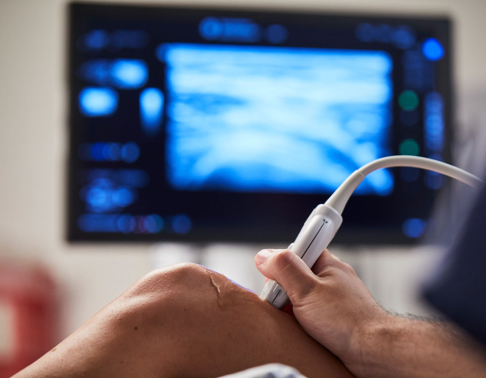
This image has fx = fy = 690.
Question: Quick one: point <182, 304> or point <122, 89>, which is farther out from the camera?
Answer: point <122, 89>

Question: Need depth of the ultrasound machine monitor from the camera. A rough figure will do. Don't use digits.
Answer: ninety-three centimetres

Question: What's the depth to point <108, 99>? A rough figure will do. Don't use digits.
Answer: ninety-one centimetres

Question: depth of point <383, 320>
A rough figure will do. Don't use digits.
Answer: forty-five centimetres

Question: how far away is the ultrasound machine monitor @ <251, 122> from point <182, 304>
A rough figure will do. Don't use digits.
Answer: fifty-two centimetres

